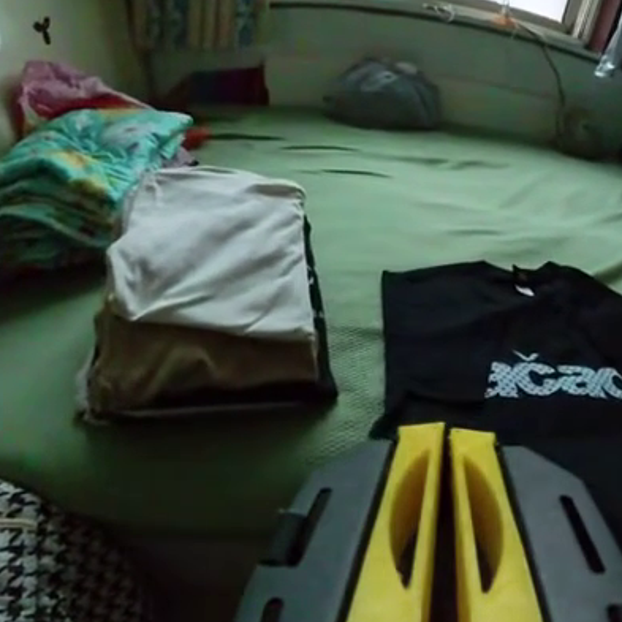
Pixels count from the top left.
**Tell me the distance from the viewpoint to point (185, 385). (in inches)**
23.8

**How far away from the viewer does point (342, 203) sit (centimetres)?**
129.1

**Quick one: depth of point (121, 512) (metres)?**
0.633

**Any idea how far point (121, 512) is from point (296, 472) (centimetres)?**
28.9

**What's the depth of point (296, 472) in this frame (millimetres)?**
638

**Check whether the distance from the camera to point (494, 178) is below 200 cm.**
Yes.

